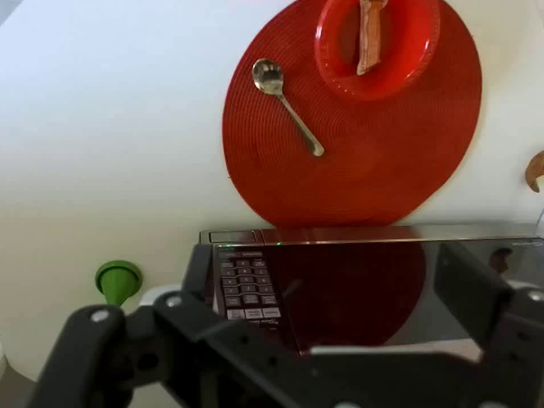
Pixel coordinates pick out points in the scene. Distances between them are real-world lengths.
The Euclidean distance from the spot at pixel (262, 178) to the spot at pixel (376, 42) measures 230 mm.
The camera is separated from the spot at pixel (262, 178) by 600 mm.
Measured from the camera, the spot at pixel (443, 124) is 608 mm away.
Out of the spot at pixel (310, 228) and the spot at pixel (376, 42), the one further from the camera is the spot at pixel (310, 228).
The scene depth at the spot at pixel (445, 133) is 615 mm.
